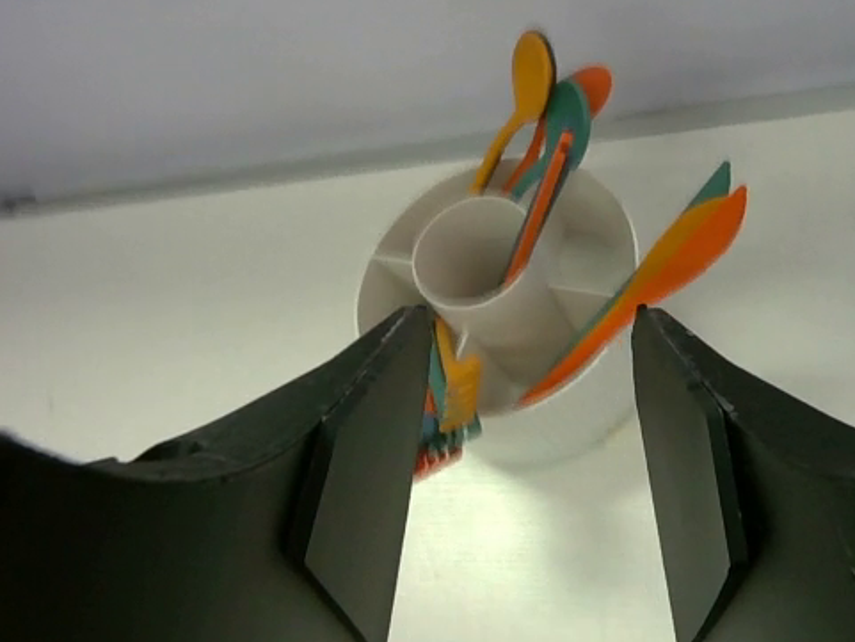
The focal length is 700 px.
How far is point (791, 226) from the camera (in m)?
0.414
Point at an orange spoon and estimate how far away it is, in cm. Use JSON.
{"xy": [704, 230], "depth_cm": 26.6}
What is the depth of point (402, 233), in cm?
38.3
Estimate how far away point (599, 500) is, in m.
0.360
